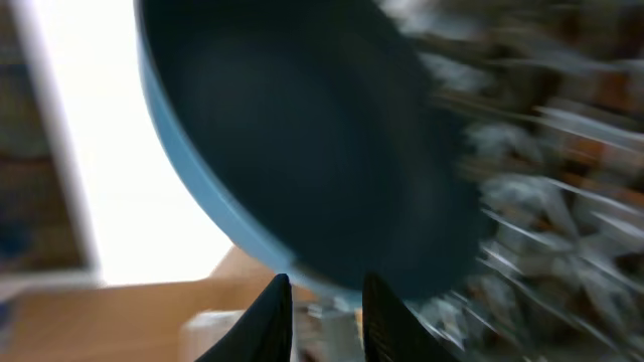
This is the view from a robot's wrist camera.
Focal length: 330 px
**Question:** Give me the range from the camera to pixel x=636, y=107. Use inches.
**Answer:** 7.1 in.

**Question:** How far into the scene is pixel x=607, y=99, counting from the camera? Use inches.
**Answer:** 7.5 in.

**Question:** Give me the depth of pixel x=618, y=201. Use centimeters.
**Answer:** 18.2 cm.

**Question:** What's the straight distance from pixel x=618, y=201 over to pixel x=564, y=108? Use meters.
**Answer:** 0.067 m.

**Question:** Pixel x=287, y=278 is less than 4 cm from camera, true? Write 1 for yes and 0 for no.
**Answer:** 0

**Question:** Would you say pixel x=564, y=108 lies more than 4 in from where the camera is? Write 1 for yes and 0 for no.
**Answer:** 1

